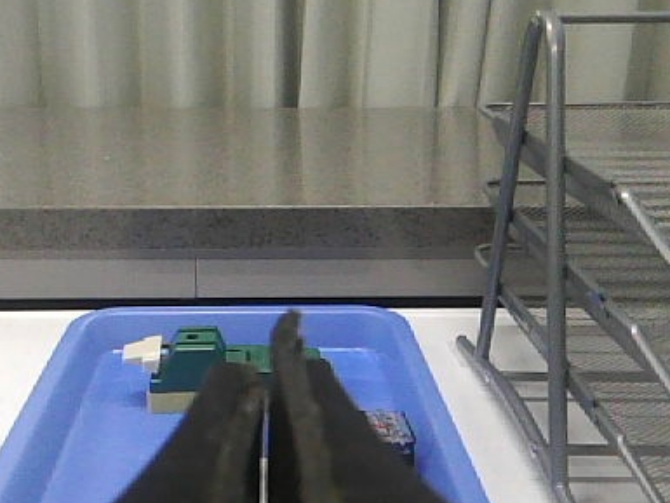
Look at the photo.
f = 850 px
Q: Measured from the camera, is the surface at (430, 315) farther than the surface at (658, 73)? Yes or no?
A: no
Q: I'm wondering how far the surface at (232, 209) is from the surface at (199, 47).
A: They're about 635 millimeters apart.
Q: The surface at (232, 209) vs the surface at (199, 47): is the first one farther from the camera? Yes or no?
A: no
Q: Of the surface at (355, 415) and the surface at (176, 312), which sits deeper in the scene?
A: The surface at (176, 312) is further.
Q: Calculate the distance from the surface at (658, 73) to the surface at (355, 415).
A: Estimated: 1450 millimeters.
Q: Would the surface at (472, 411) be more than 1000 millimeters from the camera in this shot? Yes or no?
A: no
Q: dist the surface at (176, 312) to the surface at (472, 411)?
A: About 240 millimeters.
